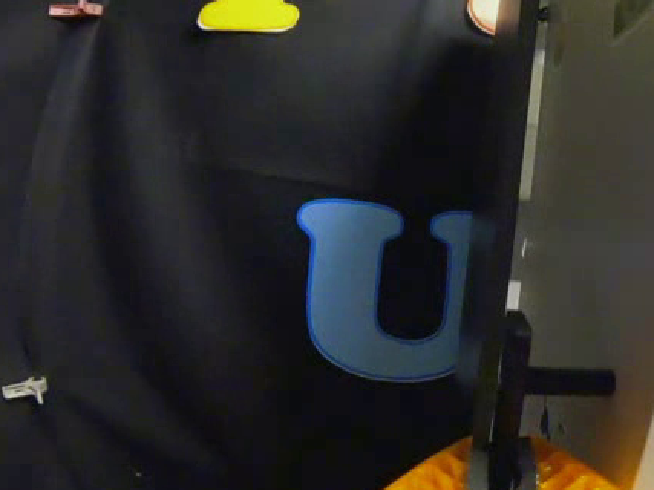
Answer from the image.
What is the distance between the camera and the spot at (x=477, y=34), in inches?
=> About 27.3 in from the camera.
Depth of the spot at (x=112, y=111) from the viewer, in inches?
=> It's 30.7 in away.
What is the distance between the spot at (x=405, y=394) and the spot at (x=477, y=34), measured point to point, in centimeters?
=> About 67.7 cm apart.
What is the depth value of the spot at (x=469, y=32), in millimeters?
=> Looks like 694 mm.
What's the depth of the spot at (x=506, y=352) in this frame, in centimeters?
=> 11.4 cm or so.
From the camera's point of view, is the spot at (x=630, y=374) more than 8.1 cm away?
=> yes
